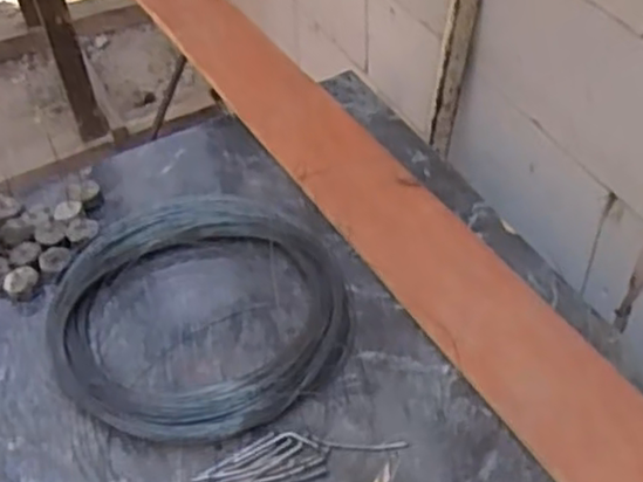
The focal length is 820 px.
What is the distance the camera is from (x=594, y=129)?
0.954 metres

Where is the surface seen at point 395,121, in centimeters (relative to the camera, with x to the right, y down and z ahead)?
(9.6, -15.7, 106.3)

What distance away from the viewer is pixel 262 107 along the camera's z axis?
1.084 meters

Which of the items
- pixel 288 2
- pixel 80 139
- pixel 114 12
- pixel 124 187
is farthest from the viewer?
pixel 114 12

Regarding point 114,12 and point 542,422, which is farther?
point 114,12

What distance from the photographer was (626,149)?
91.3 cm

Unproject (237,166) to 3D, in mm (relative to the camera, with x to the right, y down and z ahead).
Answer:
(-106, -94, 1028)

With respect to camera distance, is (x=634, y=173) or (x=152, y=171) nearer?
(x=634, y=173)

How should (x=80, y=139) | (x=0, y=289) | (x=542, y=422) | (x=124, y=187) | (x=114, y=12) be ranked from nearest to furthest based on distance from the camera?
(x=542, y=422), (x=0, y=289), (x=124, y=187), (x=80, y=139), (x=114, y=12)

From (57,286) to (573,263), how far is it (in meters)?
0.628

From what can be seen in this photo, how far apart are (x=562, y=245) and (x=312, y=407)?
1.513 ft

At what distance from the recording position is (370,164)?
1.007 metres

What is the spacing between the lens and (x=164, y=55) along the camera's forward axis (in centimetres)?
235.6

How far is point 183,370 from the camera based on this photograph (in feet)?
2.685

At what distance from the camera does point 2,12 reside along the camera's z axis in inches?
98.89

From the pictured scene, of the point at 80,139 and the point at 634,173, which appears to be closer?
the point at 634,173

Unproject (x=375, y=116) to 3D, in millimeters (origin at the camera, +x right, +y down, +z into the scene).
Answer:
(70, -162, 1057)

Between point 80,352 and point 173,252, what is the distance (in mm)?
167

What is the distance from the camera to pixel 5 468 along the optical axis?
0.742m

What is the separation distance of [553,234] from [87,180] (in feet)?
1.947

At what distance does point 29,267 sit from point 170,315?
0.551ft

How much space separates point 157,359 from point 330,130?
15.20 inches

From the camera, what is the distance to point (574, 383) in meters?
0.763
